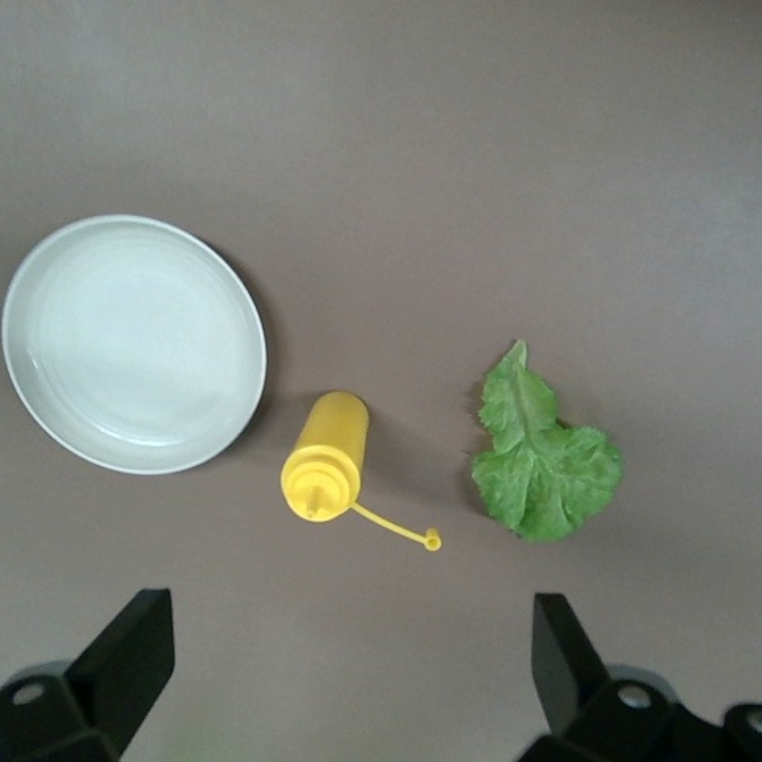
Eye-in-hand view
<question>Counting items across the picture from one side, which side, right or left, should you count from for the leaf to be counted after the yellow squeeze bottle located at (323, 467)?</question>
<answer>Left.</answer>
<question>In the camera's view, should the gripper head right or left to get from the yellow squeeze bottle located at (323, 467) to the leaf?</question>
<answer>Right.</answer>
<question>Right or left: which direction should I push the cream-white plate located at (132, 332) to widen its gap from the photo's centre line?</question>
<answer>Left.</answer>
